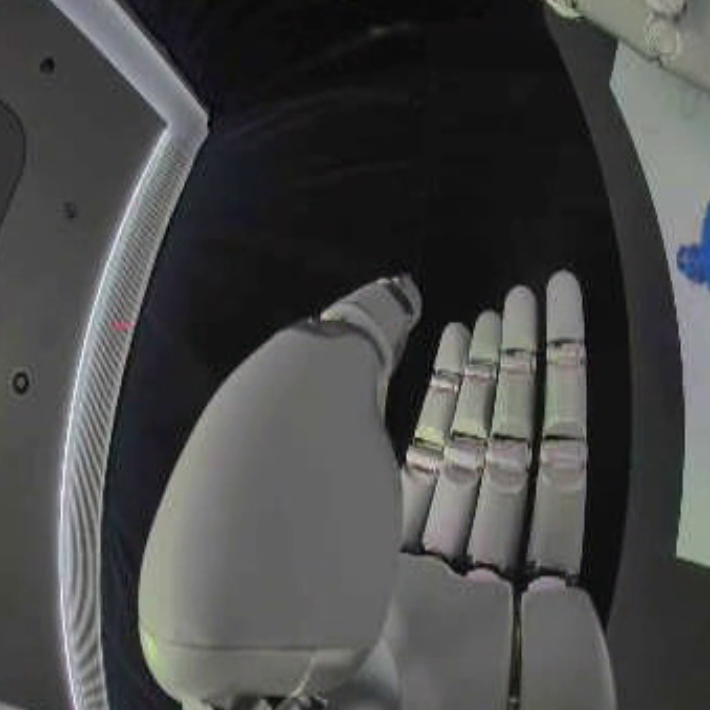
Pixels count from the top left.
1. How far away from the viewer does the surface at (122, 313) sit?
0.96 m
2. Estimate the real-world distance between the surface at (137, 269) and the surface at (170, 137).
0.65 m
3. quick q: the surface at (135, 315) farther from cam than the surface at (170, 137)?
no
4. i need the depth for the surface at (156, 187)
1.12 m
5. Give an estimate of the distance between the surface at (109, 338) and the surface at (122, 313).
0.10 m
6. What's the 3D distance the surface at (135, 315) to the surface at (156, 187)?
0.53 m
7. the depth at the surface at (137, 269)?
1.02 m
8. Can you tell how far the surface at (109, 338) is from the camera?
0.91 m
